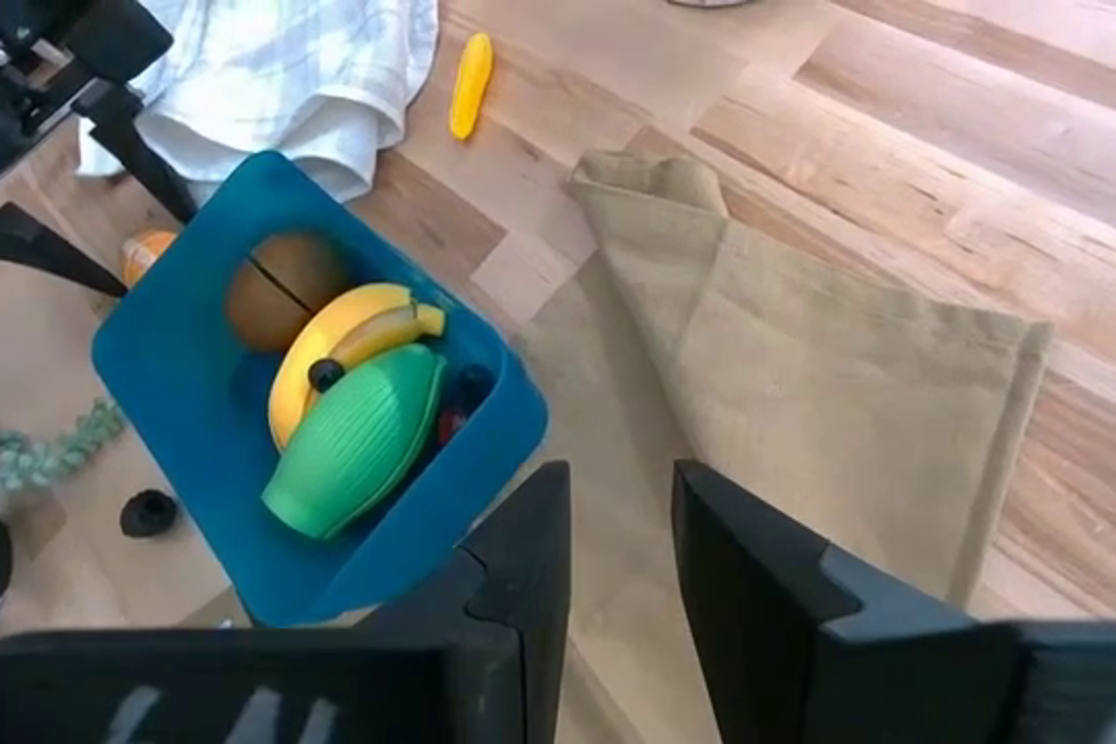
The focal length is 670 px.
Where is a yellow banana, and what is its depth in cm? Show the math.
Position in the image: (370, 321)
Edges: (268, 403), (410, 299)
Apparent span = sqrt((410 - 268)^2 + (403 - 299)^2) = 176 px
Physical span: about 7.5 cm
Distance from the camera = focal length * physical span / apparent span = 670 * 7.5 / 176 = 28.6 cm
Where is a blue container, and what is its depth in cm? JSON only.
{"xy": [187, 379], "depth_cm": 32.5}
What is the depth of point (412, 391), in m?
0.272
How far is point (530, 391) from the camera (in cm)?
25.8
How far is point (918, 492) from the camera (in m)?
0.235
